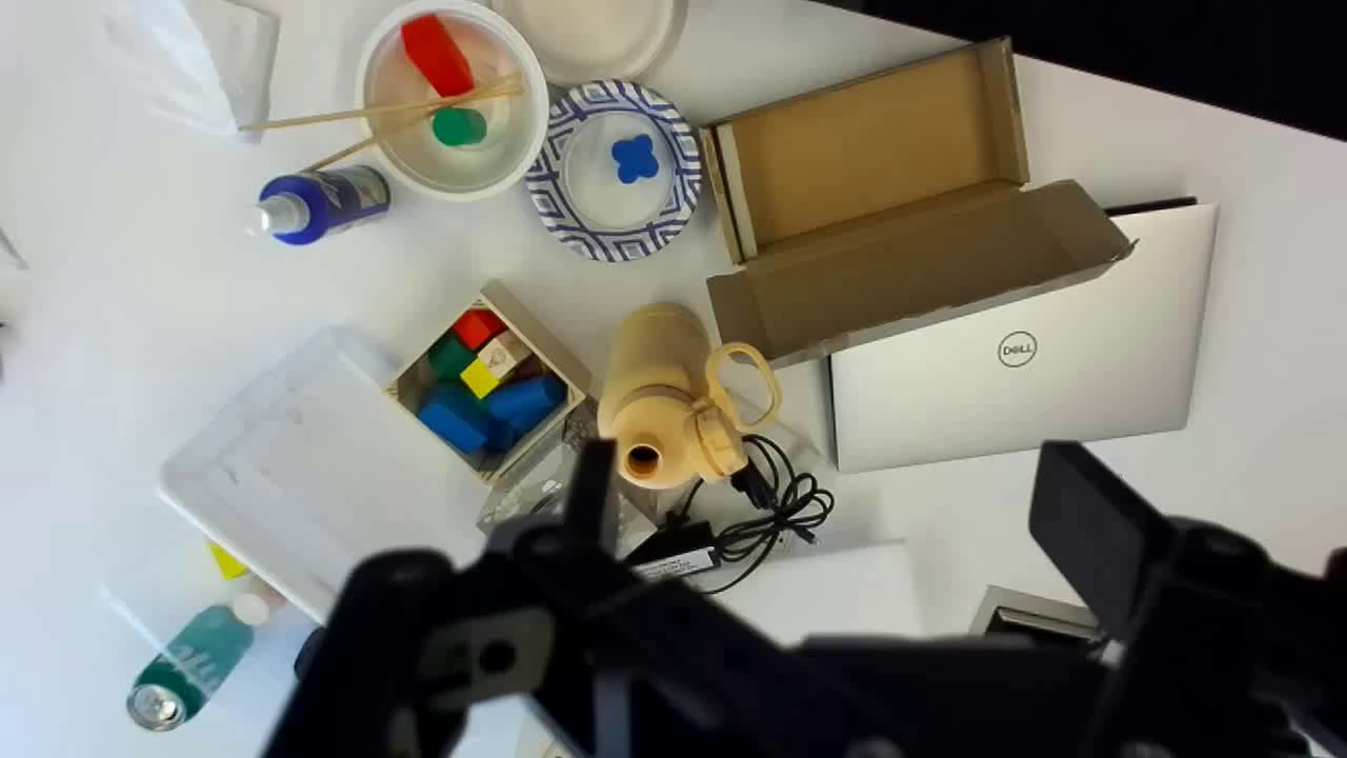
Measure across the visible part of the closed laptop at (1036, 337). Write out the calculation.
Real span: about 34.9 cm
Edges: (830, 365), (1204, 315)
Span in pixels = sqrt((1204 - 830)^2 + (365 - 315)^2) = 377 px
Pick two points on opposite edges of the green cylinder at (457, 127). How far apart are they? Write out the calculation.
Real span: about 4.5 cm
Edges: (431, 127), (486, 127)
Span in pixels = 486 - 431 = 55 px
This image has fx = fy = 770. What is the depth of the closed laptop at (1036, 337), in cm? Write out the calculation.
Distance from the camera = focal length * real span / span in pixels = 770 * 34.9 / 377 = 71.3 cm
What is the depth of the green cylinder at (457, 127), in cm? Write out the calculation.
Distance from the camera = focal length * real span / span in pixels = 770 * 4.5 / 55 = 63.0 cm
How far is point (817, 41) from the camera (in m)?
0.660
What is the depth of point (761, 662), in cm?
8.4
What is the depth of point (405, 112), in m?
0.639
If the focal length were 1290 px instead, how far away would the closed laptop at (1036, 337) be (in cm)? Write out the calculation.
Distance from the camera = focal length * real span / span in pixels = 1290 * 34.9 / 377 = 119.4 cm
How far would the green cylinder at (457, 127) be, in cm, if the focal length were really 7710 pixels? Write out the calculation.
Distance from the camera = focal length * real span / span in pixels = 7710 * 4.5 / 55 = 630.8 cm
